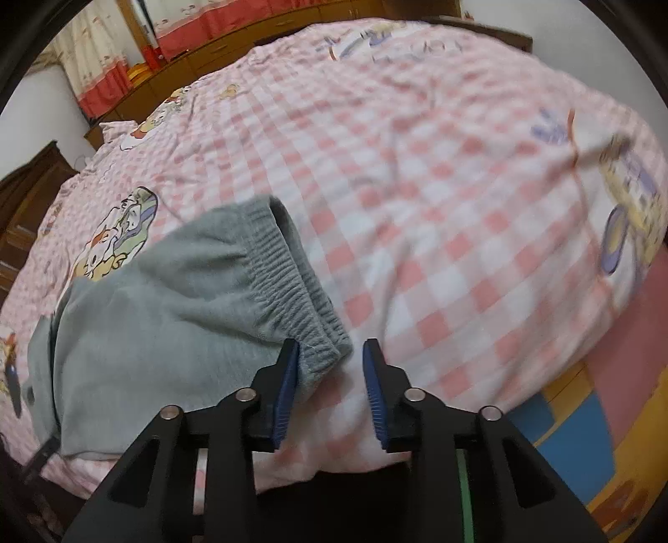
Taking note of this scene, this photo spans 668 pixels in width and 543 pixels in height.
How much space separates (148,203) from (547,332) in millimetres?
450

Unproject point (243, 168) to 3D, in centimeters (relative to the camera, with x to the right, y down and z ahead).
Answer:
(-9.9, -12.1, 24.7)

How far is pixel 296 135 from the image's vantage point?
25.3cm

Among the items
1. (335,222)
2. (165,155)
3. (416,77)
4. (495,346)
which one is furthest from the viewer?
(165,155)

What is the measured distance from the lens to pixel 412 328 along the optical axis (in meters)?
0.133

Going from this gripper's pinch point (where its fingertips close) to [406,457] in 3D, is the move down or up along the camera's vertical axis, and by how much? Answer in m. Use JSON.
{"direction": "down", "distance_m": 0.068}

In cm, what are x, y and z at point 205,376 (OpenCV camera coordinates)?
(-7.6, 5.6, 13.0)

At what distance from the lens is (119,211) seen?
343 millimetres

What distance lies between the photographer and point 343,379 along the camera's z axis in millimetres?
128

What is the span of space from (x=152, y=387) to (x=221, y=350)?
0.069m

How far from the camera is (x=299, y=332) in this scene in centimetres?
12.2

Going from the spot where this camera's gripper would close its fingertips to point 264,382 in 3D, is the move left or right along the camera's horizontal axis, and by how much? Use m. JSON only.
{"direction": "left", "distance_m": 0.027}

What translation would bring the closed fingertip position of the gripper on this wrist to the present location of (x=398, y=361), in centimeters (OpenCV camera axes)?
(3.3, 0.7, 0.1)

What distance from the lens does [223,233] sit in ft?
0.473

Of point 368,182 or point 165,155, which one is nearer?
point 368,182

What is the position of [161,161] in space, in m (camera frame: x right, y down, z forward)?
(-0.313, -0.216, 0.349)

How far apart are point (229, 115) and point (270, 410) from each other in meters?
0.448

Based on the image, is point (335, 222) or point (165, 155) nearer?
point (335, 222)

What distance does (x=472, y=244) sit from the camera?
141 millimetres

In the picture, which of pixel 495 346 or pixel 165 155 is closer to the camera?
pixel 495 346

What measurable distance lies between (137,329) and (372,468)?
190 mm

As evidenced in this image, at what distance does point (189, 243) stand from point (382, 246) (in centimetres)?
12.6

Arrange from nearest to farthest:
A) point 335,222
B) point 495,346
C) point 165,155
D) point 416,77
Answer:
point 495,346 → point 335,222 → point 416,77 → point 165,155

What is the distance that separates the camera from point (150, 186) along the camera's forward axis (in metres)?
0.287

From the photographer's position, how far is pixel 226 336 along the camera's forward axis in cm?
13.6

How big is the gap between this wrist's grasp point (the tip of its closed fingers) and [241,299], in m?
0.058

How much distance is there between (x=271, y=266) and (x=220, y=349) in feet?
0.187
